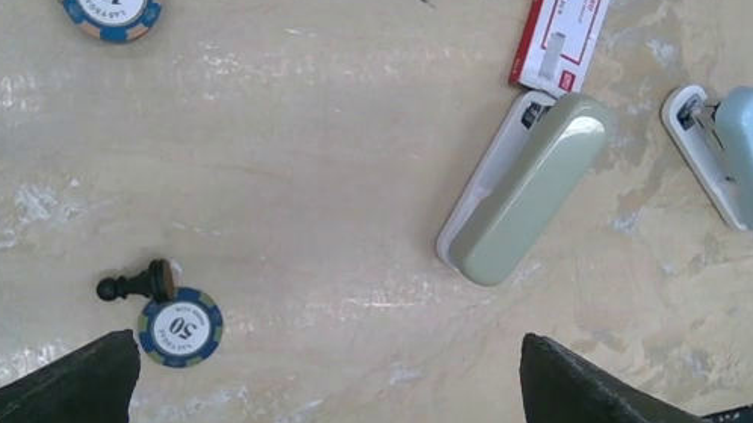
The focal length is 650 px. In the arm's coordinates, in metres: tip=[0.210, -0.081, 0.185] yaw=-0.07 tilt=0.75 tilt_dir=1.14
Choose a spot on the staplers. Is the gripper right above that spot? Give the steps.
Staplers: pixel (531, 197)
Spot straight below the gripper: (228, 236)
Error right in the picture ≈ 0.139 m
Error up in the picture ≈ 0.020 m
Picture right, in the arm's axes = (cos(yaw), sin(yaw)) = (cos(-0.07), sin(-0.07)) = (0.998, -0.070)
Picture up, in the arm's axes = (-sin(yaw), cos(yaw)) = (0.070, 0.998)
Move = error right * picture right + error up * picture up = 0.139 * (0.998, -0.070) + 0.020 * (0.070, 0.998) = (0.140, 0.010) m
Target = tip + move = (0.210, -0.081) + (0.140, 0.010) = (0.350, -0.071) m
Length of the move = sqrt(0.140^2 + 0.010^2) = 0.140 m
Lined up (within 0.02 m)? 0.140 >= 0.02, so no
